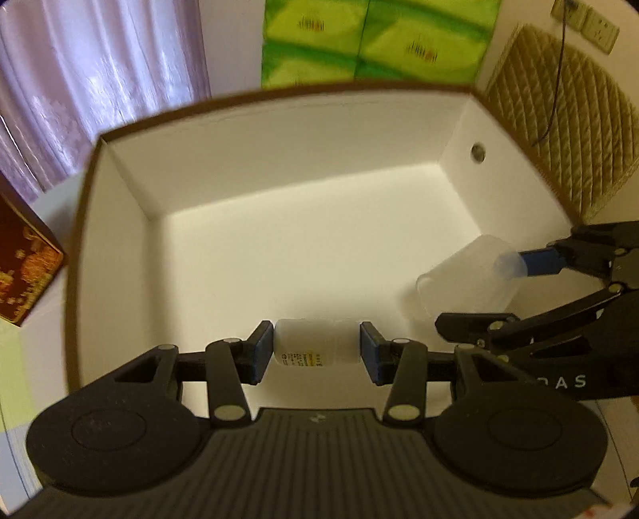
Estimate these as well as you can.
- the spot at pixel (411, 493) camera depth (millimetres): 37
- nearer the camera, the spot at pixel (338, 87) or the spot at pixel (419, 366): spot at pixel (419, 366)
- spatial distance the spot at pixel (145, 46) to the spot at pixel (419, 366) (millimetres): 1131
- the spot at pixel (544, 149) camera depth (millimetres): 510
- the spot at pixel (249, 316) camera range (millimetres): 233
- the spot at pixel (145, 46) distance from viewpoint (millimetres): 681
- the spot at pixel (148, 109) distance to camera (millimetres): 895
